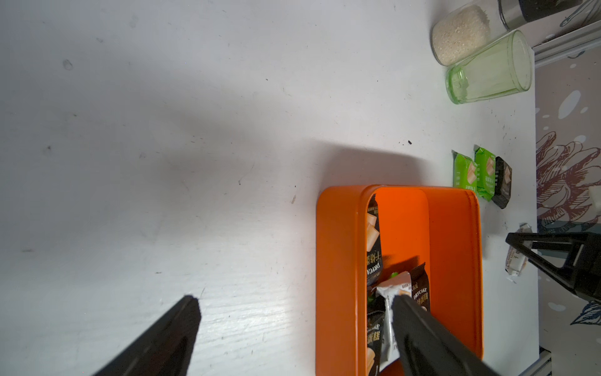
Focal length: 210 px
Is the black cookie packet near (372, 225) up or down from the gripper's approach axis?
down

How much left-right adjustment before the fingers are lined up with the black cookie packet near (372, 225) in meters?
right 0.070

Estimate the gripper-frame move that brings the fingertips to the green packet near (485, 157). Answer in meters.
right 0.319; down 0.035; forward 0.274

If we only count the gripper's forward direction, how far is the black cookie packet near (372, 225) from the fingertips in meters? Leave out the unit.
0.096

